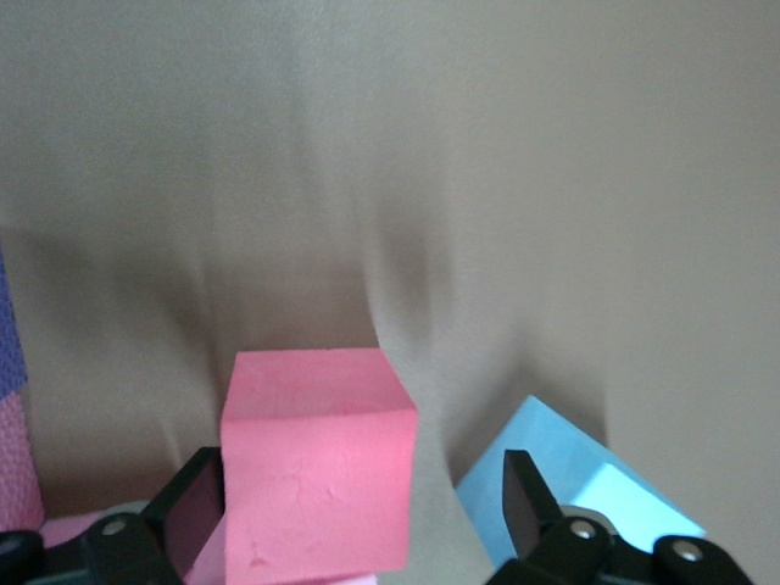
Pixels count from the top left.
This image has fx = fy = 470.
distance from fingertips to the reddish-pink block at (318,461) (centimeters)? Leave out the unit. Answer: 3.2
